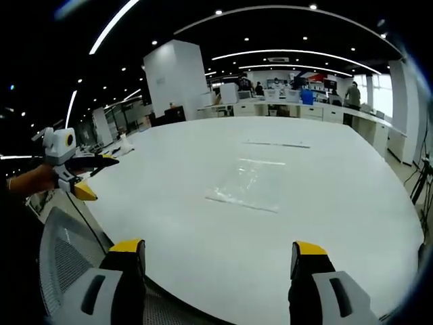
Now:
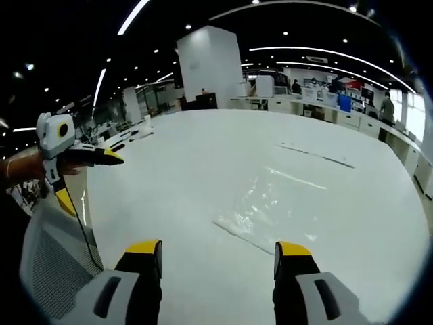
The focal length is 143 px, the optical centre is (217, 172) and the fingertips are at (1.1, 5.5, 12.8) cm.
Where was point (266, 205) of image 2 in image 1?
[242, 191]
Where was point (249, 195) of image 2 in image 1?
[226, 185]
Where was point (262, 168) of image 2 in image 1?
[235, 162]
